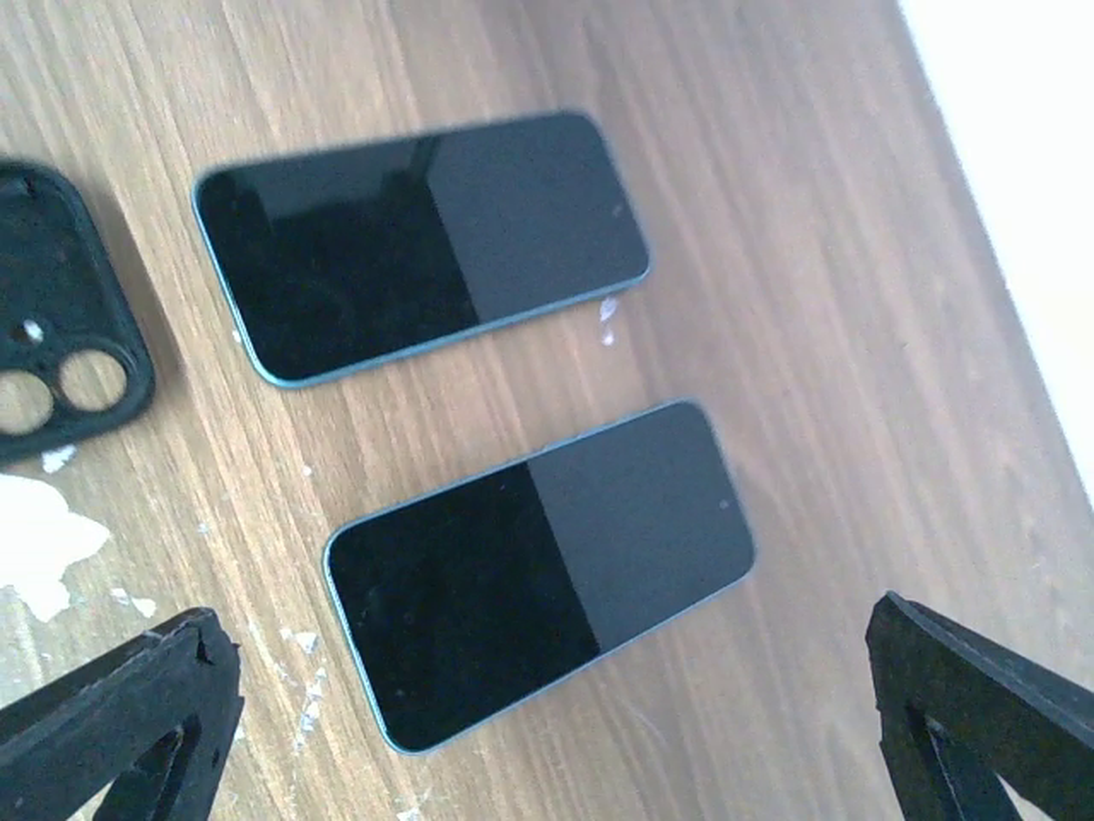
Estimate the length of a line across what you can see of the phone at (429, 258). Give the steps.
Real size ≈ 7.0 cm
Opposite edges: (394, 141), (454, 339)
Apparent size = √((454 − 394)² + (339 − 141)²) = 207 px
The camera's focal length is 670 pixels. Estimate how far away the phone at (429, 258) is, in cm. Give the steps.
Distance from the camera = focal length × real size / apparent size = 670 × 7.0 / 207 = 22.7 cm
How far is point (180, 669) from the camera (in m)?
0.081
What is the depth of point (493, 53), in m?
0.253
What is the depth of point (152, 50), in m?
0.202
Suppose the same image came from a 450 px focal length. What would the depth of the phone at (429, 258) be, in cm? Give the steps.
Distance from the camera = focal length × real size / apparent size = 450 × 7.0 / 207 = 15.2 cm
